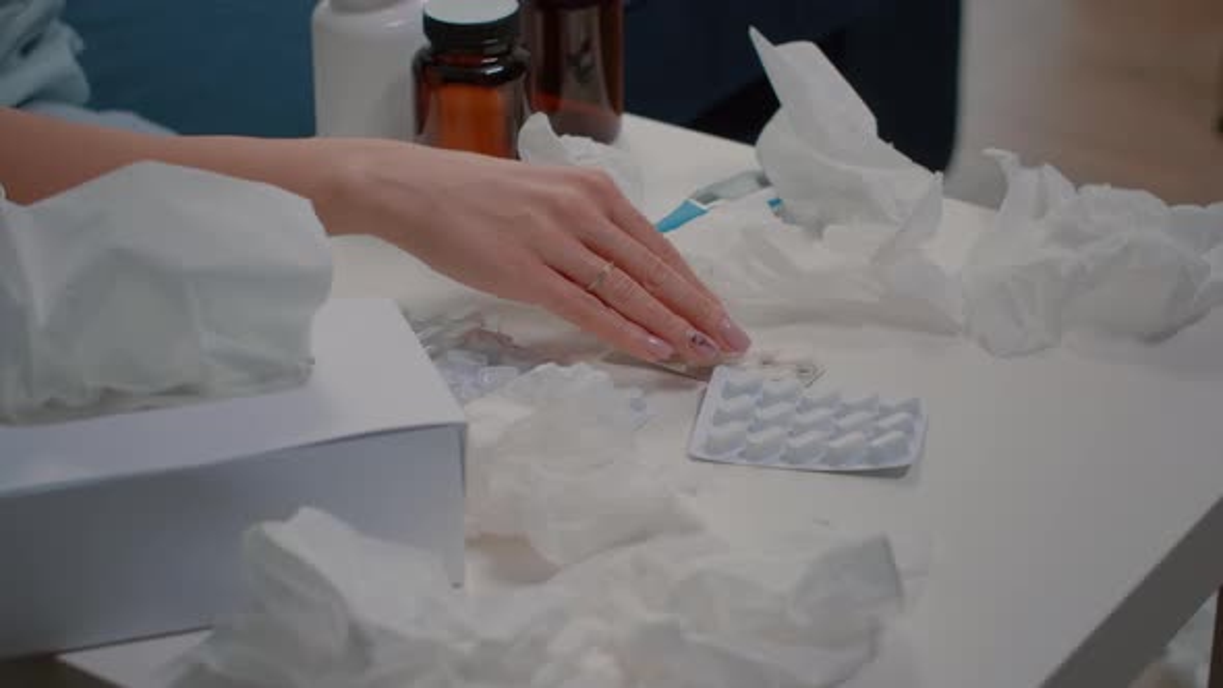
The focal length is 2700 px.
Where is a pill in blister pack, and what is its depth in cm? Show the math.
Position in the image: (803, 425)
Edges: (699, 415), (923, 438)
Span in pixels = √((923 − 699)² + (438 − 415)²) = 225 px
Actual span ≈ 8.2 cm
Distance = focal length × actual span ÷ span in pixels = 2700 × 8.2 ÷ 225 = 98.4 cm
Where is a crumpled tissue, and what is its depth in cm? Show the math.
Position in the image: (828, 216)
Edges: (753, 30), (867, 320)
Span in pixels = √((867 − 753)² + (320 − 30)²) = 312 px
Actual span ≈ 12.7 cm
Distance = focal length × actual span ÷ span in pixels = 2700 × 12.7 ÷ 312 = 109.9 cm
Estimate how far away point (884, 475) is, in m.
0.97
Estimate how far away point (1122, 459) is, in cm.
98.6
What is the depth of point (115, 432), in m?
0.88
